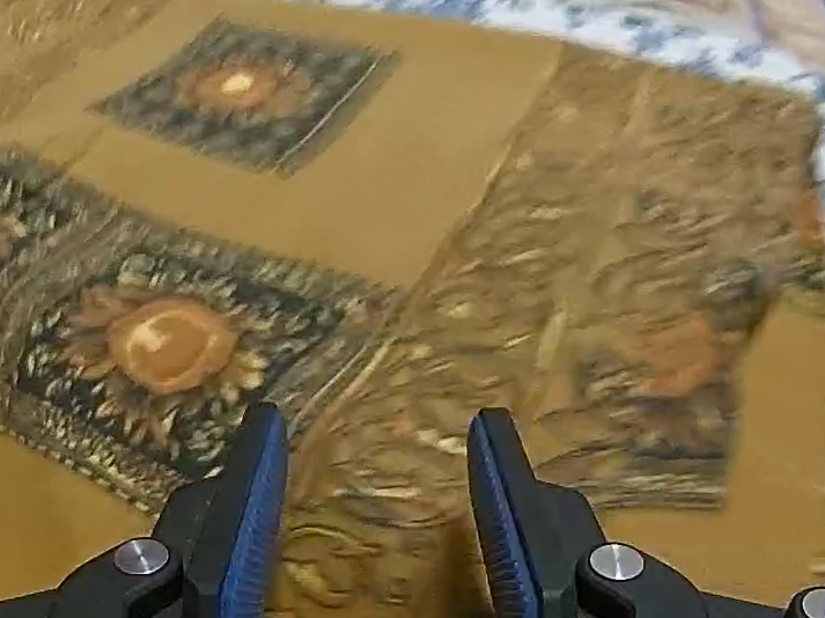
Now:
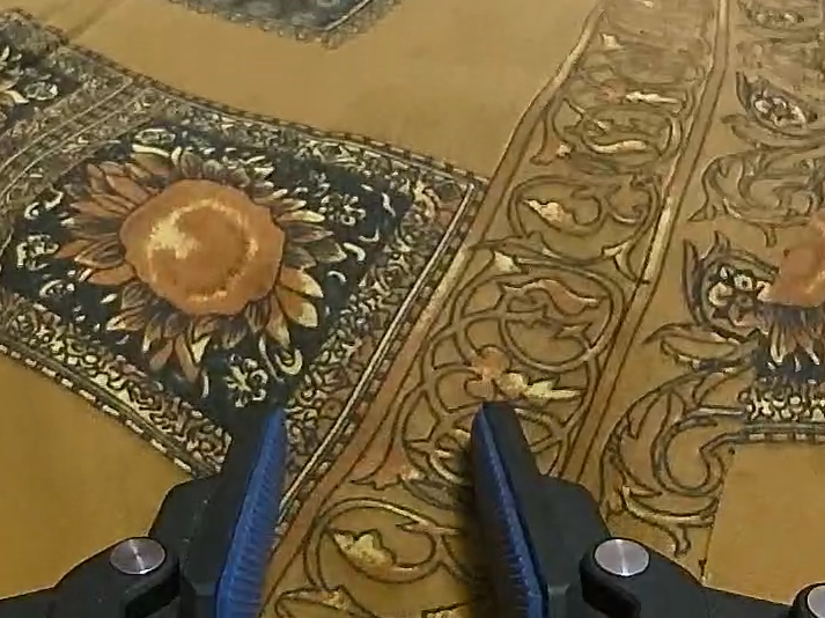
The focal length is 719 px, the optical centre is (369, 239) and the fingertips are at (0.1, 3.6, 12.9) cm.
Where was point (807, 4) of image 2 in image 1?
[719, 97]
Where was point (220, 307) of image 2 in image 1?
[184, 384]
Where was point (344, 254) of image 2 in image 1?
[288, 345]
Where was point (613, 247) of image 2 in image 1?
[513, 338]
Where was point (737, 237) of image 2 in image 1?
[616, 341]
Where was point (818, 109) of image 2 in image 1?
[708, 209]
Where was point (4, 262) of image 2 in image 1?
[19, 371]
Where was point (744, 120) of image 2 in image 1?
[634, 228]
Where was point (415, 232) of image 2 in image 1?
[347, 333]
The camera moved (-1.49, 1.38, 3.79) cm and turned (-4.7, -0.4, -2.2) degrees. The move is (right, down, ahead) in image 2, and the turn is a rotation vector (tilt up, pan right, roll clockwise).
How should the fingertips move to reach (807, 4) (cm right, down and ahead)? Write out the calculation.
In image 1: (719, 97)
Lens distortion: too large to triangulate
Depth by eye ≈ 21.7 cm
Right of the camera ≈ 16.0 cm
Down from the camera ≈ -8.6 cm
Offset = (right, down, depth) - fingertips = (16.0, -8.6, 21.7) - (0.1, 3.6, 12.9) = (15.9, -12.2, 8.8) cm
Is that point where the fingertips would close? no
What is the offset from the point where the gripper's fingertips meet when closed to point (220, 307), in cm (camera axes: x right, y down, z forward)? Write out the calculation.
In image 1: (184, 384)
Lens distortion: too large to triangulate
Depth by eye ≈ 13.8 cm
Right of the camera = (x - centre x) · depth / focal length = (220 - 369) · 13.8 / 719 = -2.9 cm
Down from the camera = (y - centre y) · depth / focal length = (307 - 239) · 13.8 / 719 = 1.3 cm
Offset = (right, down, depth) - fingertips = (-2.9, 1.3, 13.8) - (0.1, 3.6, 12.9) = (-3.0, -2.3, 0.9) cm
Is that point where the fingertips would close? no
